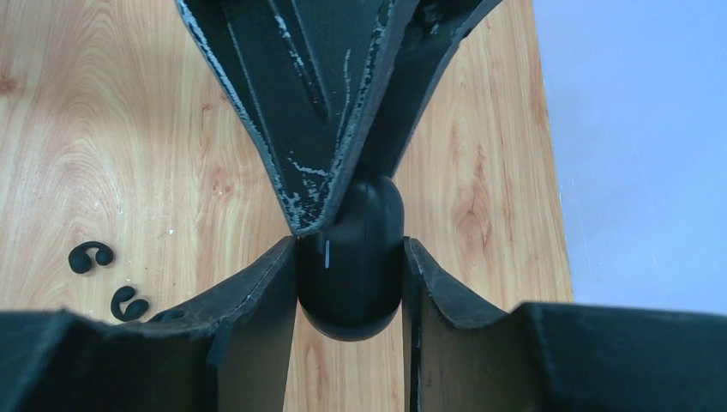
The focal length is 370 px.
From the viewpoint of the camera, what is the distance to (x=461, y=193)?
0.433m

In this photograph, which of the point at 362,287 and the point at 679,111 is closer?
the point at 362,287

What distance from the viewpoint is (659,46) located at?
40.2 centimetres

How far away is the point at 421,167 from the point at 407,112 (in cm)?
28.1

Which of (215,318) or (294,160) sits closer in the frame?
(215,318)

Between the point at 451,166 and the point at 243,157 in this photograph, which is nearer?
the point at 243,157

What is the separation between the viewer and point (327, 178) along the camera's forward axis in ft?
0.341

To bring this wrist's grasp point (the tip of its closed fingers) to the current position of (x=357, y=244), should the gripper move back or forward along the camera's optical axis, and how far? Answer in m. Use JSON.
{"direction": "back", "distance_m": 0.021}

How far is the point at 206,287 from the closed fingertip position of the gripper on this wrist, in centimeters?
20.6

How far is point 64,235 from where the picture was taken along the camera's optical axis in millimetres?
275

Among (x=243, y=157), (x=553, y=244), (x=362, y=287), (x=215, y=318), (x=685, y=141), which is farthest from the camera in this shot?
(x=553, y=244)

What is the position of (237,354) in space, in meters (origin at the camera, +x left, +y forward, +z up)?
(0.026, 0.078, -0.032)

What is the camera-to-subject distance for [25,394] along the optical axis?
0.033 m

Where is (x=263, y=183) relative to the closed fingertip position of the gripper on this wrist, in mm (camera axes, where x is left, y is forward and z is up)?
(84, 194, 37)

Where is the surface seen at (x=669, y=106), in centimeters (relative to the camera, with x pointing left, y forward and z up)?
(-33.1, 38.9, 10.5)

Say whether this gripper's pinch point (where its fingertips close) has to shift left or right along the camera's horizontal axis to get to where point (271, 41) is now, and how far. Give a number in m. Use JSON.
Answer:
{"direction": "left", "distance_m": 0.018}

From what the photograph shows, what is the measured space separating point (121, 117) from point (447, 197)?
0.331 m

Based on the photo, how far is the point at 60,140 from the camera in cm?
28.7

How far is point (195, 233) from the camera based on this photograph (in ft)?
1.022

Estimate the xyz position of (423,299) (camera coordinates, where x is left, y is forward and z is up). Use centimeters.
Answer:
(-1.5, 8.9, -2.3)

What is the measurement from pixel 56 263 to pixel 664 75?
599 mm

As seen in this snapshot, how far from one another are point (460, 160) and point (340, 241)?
0.346 meters

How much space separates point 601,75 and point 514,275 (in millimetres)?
275

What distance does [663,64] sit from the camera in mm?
397

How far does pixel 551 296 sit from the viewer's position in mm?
457

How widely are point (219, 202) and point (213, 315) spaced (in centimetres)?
26.8

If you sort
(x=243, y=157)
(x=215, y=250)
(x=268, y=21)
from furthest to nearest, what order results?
(x=243, y=157)
(x=215, y=250)
(x=268, y=21)
